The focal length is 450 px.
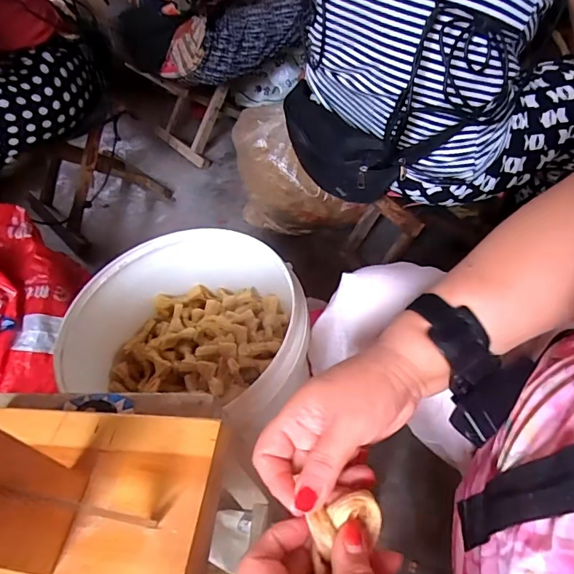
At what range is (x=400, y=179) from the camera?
670mm

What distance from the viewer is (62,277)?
924 millimetres

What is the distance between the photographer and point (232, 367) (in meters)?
0.627

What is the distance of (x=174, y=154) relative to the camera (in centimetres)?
134.5

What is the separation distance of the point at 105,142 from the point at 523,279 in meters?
1.394

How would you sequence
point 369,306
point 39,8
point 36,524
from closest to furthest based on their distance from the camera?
point 36,524
point 369,306
point 39,8

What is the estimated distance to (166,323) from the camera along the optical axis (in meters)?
0.723

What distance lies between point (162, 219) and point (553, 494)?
113.2 centimetres

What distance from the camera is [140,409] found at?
408 mm

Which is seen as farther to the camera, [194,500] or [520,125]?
[520,125]

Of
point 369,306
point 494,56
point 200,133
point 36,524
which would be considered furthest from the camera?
point 200,133

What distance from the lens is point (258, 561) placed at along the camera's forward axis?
26.5cm

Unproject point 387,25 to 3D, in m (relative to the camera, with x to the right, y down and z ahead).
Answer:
(0.129, -0.336, 0.541)

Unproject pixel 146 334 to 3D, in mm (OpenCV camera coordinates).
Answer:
(-206, 67, 725)

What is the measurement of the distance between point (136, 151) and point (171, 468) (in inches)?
48.58

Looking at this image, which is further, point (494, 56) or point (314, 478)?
point (494, 56)

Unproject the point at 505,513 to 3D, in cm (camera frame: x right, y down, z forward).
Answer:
(13.4, 13.7, 27.3)

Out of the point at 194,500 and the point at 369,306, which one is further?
the point at 369,306

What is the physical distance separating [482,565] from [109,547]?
24.9 centimetres

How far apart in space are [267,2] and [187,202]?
1.771 feet

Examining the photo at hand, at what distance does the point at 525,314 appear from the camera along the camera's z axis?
0.302 m

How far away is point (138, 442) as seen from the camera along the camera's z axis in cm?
36.2

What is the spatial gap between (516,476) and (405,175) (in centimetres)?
47.9
